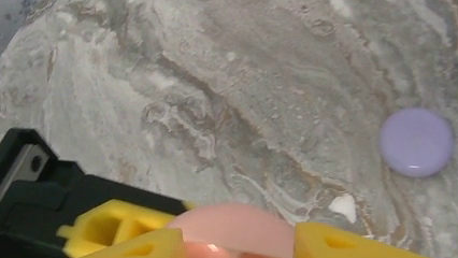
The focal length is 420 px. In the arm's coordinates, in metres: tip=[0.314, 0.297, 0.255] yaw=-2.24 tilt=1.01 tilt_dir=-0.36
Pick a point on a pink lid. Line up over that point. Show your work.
Pink lid: pixel (232, 230)
Where the gripper would land: (267, 253)
Offset right in the image ~ -0.009 m
Offset up in the image ~ 0.006 m
Image right, in the arm's axes = (cos(yaw), sin(yaw)) = (cos(-2.24), sin(-2.24)) = (-0.620, -0.784)
Image up, in the arm's axes = (-sin(yaw), cos(yaw)) = (0.784, -0.620)
Move = offset right * image right + offset up * image up = -0.009 * (-0.620, -0.784) + 0.006 * (0.784, -0.620) = (0.010, 0.003) m
Goal = tip + move = (0.314, 0.297) + (0.010, 0.003) = (0.324, 0.300) m
Distance to move = sqrt(0.010**2 + 0.003**2) = 0.010 m
Already lined up (within 0.02 m)? 0.010 < 0.02, so yes
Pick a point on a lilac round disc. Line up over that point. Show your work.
Lilac round disc: pixel (416, 142)
Where the gripper would land: (267, 253)
Offset right in the image ~ 0.037 m
Offset up in the image ~ 0.090 m
Image right, in the arm's axes = (cos(yaw), sin(yaw)) = (cos(-2.24), sin(-2.24)) = (-0.620, -0.784)
Image up, in the arm's axes = (-sin(yaw), cos(yaw)) = (0.784, -0.620)
Move = offset right * image right + offset up * image up = 0.037 * (-0.620, -0.784) + 0.090 * (0.784, -0.620) = (0.048, -0.085) m
Goal = tip + move = (0.314, 0.297) + (0.048, -0.085) = (0.362, 0.212) m
Distance to move = sqrt(0.048**2 + (-0.085)**2) = 0.098 m
Already lined up (within 0.02 m)? 0.098 >= 0.02, so no
